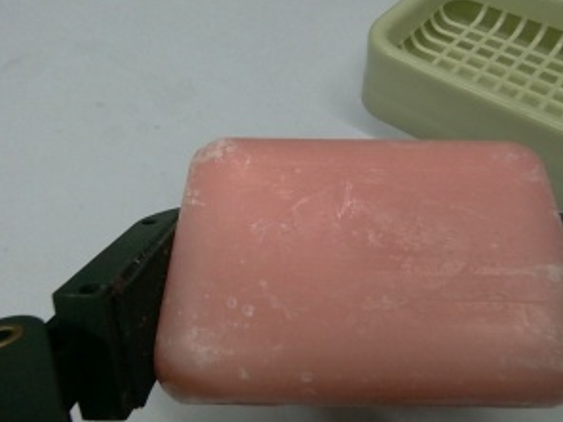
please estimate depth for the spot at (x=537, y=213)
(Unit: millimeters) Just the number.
72
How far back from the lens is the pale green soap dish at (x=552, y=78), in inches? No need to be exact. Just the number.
7
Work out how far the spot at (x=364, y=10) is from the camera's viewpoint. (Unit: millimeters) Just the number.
235
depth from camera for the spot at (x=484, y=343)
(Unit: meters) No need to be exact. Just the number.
0.06
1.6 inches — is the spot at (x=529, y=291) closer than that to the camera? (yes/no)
No
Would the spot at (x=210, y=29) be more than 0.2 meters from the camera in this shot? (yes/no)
Yes
